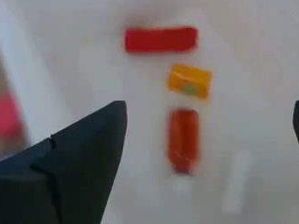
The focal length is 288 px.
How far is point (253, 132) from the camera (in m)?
0.42
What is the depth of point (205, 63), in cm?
46.4
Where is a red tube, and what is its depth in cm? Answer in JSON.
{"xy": [181, 140], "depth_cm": 37.1}
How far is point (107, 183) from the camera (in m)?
0.09
